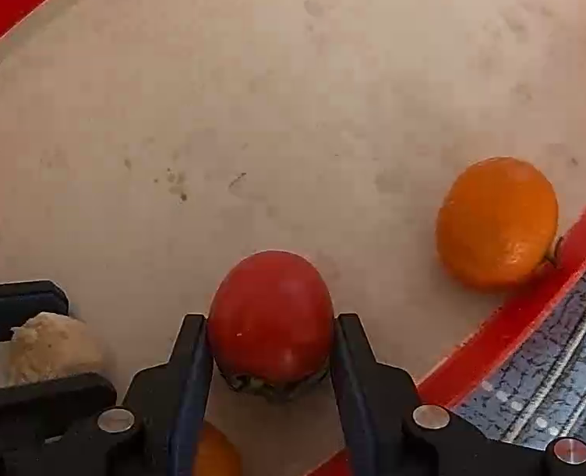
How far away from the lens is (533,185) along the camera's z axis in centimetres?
10.7

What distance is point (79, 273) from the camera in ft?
0.449

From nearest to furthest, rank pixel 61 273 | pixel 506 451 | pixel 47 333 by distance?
pixel 506 451
pixel 47 333
pixel 61 273

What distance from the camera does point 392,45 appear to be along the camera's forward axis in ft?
0.497

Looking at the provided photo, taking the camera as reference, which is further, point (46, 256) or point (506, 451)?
point (46, 256)

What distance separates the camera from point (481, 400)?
0.123m

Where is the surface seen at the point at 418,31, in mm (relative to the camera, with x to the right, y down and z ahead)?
(45, -71, 152)

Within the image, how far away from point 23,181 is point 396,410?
13.9cm

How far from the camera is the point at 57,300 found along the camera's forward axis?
0.411 ft

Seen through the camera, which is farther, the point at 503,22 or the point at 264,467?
the point at 503,22

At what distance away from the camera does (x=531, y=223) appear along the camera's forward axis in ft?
0.343

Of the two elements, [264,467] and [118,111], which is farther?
[118,111]

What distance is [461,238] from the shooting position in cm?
11.1

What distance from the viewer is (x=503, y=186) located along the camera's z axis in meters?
0.108

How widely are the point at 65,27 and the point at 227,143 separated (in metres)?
0.093

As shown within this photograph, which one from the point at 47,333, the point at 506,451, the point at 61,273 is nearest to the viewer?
the point at 506,451

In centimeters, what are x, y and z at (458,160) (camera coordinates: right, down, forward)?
(5.1, -2.3, 13.9)

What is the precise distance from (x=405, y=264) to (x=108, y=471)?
0.094 metres

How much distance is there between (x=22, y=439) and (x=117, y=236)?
0.070m

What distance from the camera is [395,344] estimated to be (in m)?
0.125

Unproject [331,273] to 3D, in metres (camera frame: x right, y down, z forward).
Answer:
(0.011, 0.010, 0.132)

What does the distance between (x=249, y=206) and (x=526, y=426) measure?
10.4cm

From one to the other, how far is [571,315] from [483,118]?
0.222 ft
